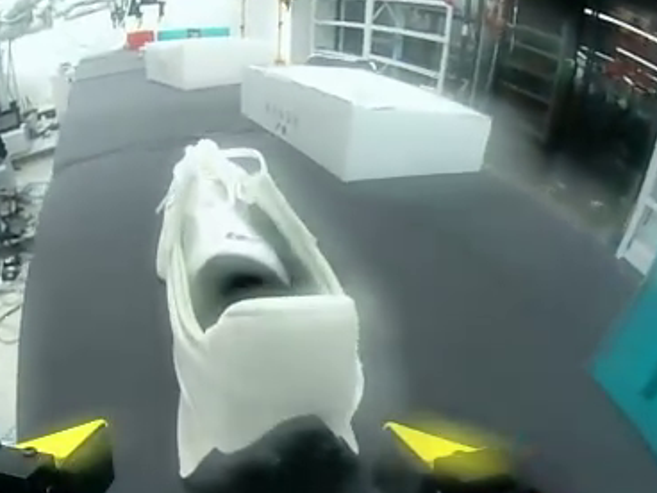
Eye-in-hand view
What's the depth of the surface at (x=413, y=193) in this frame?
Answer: 47.9 centimetres
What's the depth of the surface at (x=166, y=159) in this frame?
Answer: 48.8 centimetres
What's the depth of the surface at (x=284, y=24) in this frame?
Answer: 430.0 centimetres
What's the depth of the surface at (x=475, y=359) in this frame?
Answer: 25.4 centimetres
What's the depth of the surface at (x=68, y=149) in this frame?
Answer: 53.1 centimetres
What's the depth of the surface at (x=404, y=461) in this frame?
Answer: 8.8 centimetres
